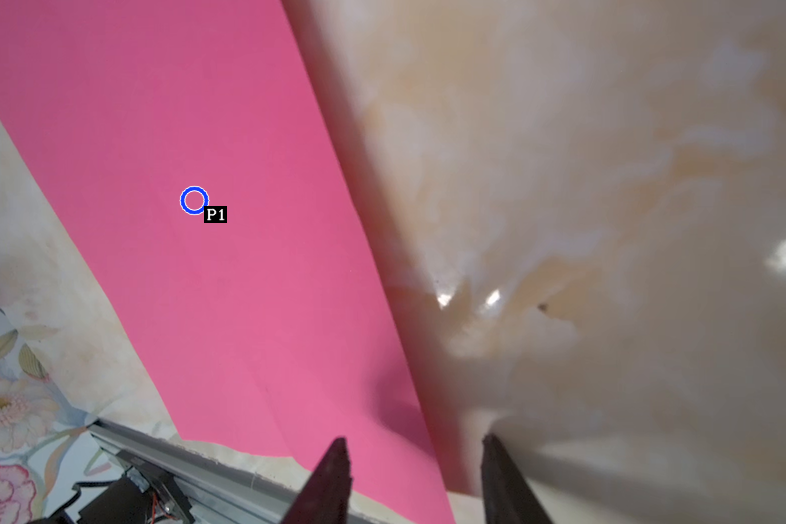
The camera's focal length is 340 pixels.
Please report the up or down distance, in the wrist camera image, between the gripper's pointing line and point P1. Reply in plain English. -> Around 2.3 in up, I think.
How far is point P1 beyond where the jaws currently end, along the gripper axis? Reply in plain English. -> Around 1.8 in forward.
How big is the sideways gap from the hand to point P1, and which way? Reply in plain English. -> 2.9 in left.
